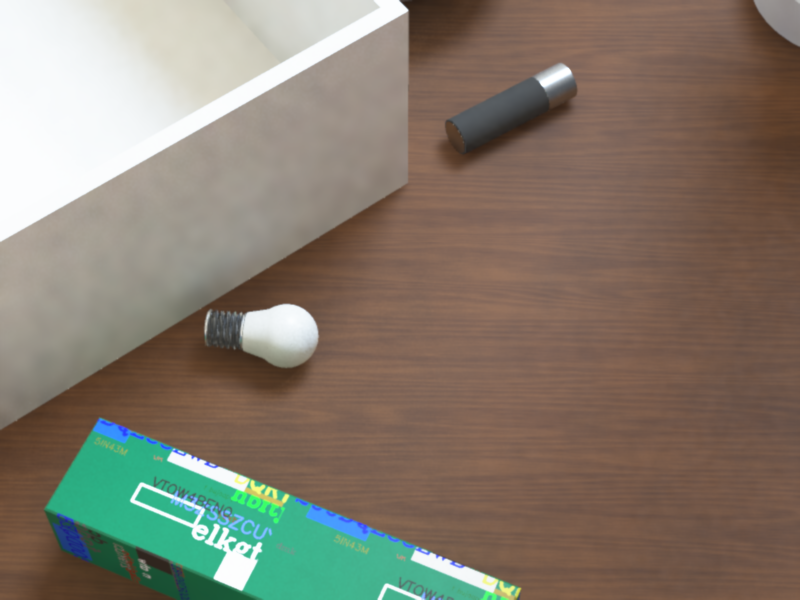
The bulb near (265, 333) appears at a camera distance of seventy-two centimetres.
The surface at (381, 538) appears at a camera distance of sixty-five centimetres.
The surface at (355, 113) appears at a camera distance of seventy-two centimetres.
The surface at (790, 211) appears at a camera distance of seventy-eight centimetres.
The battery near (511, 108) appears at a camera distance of eighty centimetres.
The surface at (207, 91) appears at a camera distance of eighty-two centimetres.
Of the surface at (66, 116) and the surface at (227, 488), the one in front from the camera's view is the surface at (227, 488).
